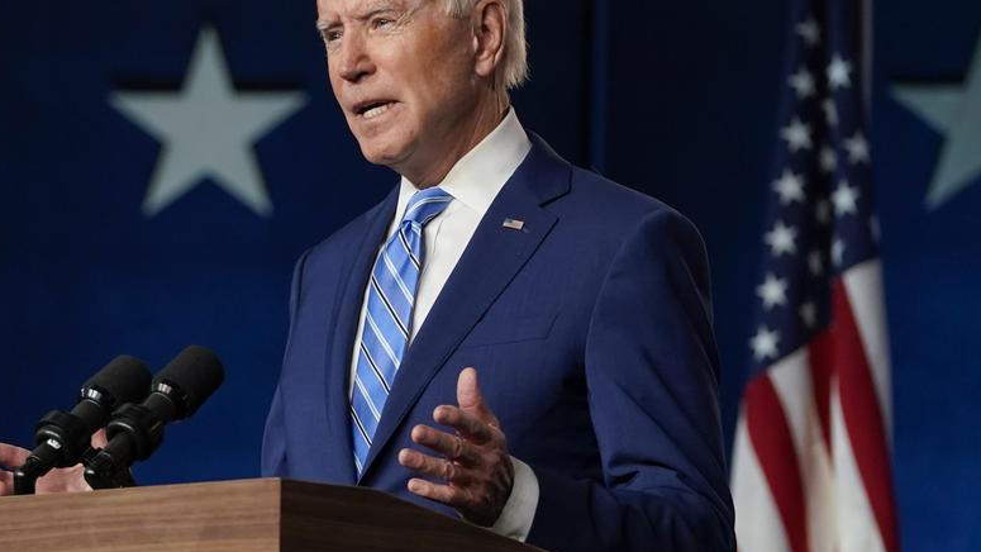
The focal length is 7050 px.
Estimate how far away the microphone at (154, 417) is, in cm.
543.5
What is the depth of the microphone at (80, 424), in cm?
541.7
